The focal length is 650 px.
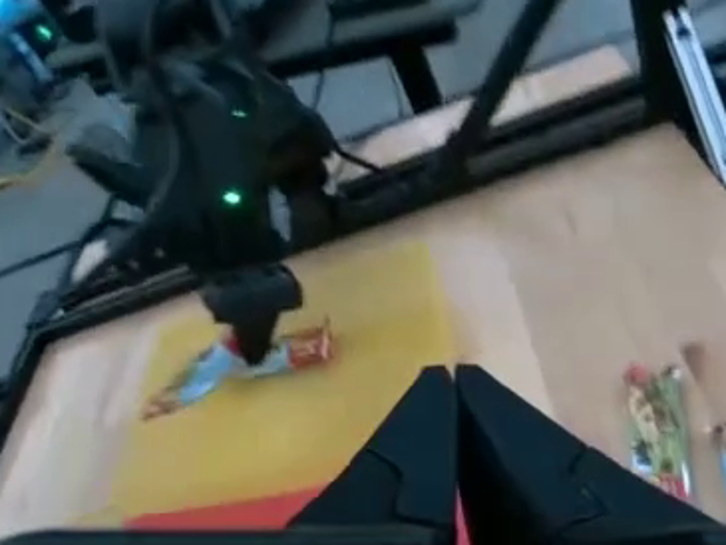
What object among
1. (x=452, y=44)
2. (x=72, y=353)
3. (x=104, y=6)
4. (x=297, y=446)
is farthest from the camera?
(x=452, y=44)

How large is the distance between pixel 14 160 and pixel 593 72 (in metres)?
4.138

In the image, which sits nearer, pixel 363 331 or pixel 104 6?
pixel 104 6

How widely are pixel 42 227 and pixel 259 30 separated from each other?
8.529 ft

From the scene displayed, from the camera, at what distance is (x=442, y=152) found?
2.039ft

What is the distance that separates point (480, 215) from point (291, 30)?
1.643ft

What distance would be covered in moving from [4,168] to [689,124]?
4.272 m

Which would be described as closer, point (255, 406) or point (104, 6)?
point (104, 6)

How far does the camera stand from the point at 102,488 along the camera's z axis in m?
0.551

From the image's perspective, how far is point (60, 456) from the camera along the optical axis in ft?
1.977

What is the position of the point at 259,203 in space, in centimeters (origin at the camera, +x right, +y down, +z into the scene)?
(-6.6, -4.4, 41.9)

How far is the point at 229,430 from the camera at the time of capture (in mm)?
539

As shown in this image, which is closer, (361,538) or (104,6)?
(361,538)

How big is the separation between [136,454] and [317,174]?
12.19 inches

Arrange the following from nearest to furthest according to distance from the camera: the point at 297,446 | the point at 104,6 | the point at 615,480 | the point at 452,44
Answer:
1. the point at 615,480
2. the point at 104,6
3. the point at 297,446
4. the point at 452,44

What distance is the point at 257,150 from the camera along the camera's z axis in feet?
1.313

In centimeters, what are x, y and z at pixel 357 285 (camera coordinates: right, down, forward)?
(-0.5, 1.2, 60.4)

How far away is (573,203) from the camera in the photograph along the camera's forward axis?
0.569 meters

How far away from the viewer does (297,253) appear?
67.6 cm

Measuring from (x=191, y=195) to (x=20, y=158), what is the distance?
417.8 cm

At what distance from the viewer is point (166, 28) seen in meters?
0.386

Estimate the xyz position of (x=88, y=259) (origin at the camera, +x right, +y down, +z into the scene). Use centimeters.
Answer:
(-35.3, -1.7, 84.2)

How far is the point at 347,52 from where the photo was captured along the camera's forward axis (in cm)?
88.1
